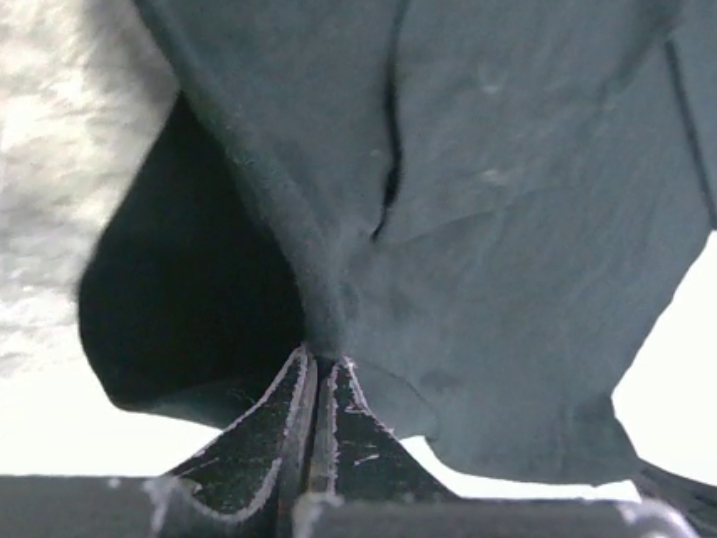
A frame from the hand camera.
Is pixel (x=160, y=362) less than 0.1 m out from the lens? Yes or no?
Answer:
No
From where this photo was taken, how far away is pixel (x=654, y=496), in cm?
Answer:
60.1 cm
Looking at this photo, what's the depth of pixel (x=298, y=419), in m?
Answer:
0.102 m
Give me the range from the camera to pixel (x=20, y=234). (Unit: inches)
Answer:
7.1 in
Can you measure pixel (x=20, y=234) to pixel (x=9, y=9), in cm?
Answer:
5.8 cm
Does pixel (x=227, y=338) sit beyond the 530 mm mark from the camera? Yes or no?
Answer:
No
